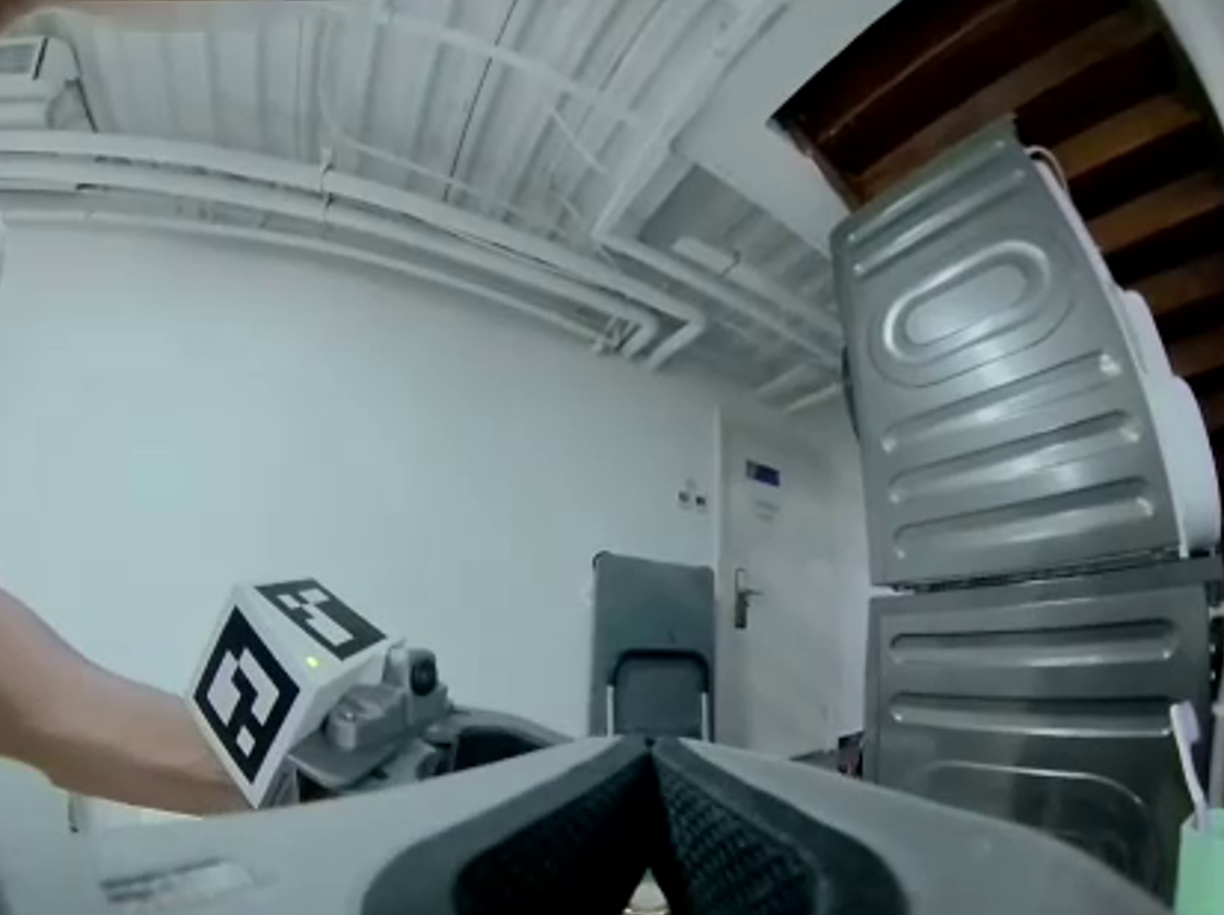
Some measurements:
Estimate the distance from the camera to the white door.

105.5 inches from the camera.

